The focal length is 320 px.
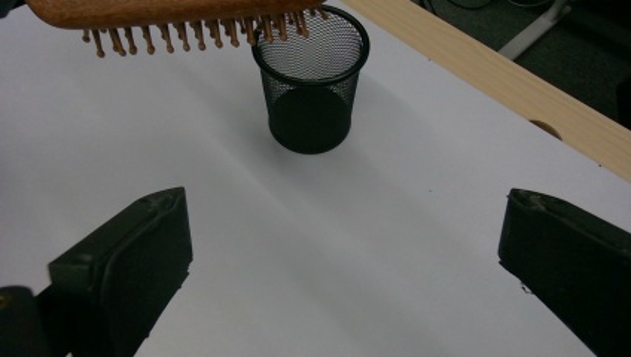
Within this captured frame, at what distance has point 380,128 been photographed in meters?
0.33

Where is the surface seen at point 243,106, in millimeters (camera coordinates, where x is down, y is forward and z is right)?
(-74, 338, -75)

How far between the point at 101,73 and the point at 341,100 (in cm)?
27.7

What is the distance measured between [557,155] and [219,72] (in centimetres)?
35.9

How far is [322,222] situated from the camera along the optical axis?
281mm

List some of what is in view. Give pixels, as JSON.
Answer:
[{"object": "black mesh cup", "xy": [310, 82]}]

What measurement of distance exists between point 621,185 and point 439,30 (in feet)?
0.88

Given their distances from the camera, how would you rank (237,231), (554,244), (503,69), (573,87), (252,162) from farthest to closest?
(573,87), (503,69), (252,162), (237,231), (554,244)

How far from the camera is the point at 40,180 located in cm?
29.3

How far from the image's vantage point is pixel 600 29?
53.42 inches

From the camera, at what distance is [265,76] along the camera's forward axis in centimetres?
24.1

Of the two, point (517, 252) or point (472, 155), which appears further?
point (472, 155)

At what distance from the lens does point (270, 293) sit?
0.25m

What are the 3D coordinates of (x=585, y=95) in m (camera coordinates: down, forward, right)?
(-0.307, 1.204, 1.015)

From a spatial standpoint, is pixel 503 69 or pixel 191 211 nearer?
pixel 191 211

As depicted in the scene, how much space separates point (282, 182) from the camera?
0.976ft

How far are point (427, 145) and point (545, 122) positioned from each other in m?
0.16

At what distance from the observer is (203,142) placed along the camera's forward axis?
1.037 ft
